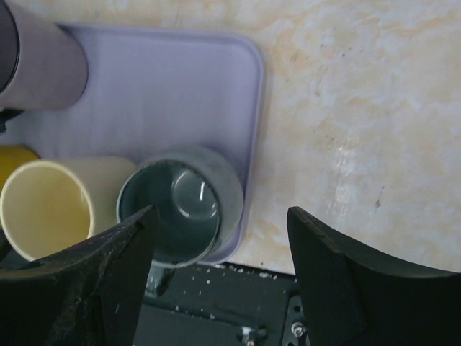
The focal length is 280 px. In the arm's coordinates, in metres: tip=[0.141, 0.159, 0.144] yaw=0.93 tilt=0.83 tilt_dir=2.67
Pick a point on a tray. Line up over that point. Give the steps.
Tray: pixel (166, 89)
Spot straight below the gripper: (244, 193)
Offset right in the picture ≈ -0.082 m
Offset up in the picture ≈ 0.097 m
Picture right, in the arm's axes = (cos(yaw), sin(yaw)) = (cos(0.93), sin(0.93)) = (0.598, 0.802)
Picture up, in the arm's axes = (-sin(yaw), cos(yaw)) = (-0.802, 0.598)
Move = offset right × picture right + offset up × picture up = -0.082 × (0.598, 0.802) + 0.097 × (-0.802, 0.598) = (-0.127, -0.008) m
Target = tip + move = (0.141, 0.159) + (-0.127, -0.008) = (0.014, 0.151) m
Length of the move = √((-0.127)² + (-0.008)²) = 0.127 m
Lined up before moving (within 0.02 m)? 0.127 ≥ 0.02, so no
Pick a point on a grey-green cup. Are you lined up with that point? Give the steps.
Grey-green cup: pixel (192, 187)
Spot straight below the gripper: (244, 193)
Offset right in the picture ≈ -0.056 m
Offset up in the picture ≈ 0.001 m
Picture right, in the arm's axes = (cos(yaw), sin(yaw)) = (cos(0.93), sin(0.93)) = (0.598, 0.802)
Picture up, in the arm's axes = (-sin(yaw), cos(yaw)) = (-0.802, 0.598)
Move = offset right × picture right + offset up × picture up = -0.056 × (0.598, 0.802) + 0.001 × (-0.802, 0.598) = (-0.034, -0.044) m
Target = tip + move = (0.141, 0.159) + (-0.034, -0.044) = (0.107, 0.115) m
Length of the move = √((-0.034)² + (-0.044)²) = 0.056 m
Lined up (within 0.02 m)? 0.056 ≥ 0.02, so no
